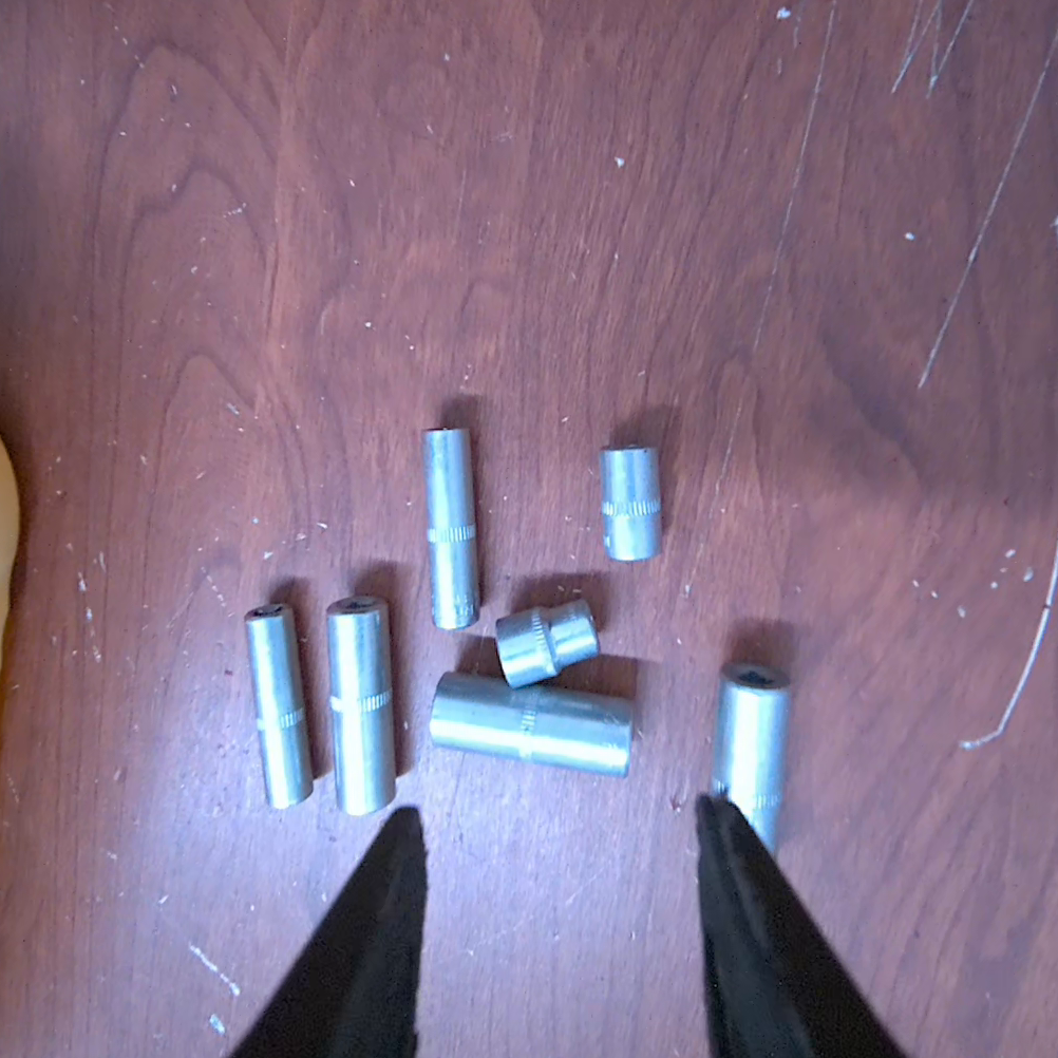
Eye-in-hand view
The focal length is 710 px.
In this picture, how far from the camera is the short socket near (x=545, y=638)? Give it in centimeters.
16.3 centimeters from the camera.
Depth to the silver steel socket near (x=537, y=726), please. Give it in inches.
Approximately 6.4 inches.
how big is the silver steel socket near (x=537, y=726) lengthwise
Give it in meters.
Roughly 0.047 meters at its longest.
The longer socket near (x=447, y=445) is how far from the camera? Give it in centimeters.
Approximately 16.7 centimeters.
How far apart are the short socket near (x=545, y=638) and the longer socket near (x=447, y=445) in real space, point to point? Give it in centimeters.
I'd say 4.8 centimeters.
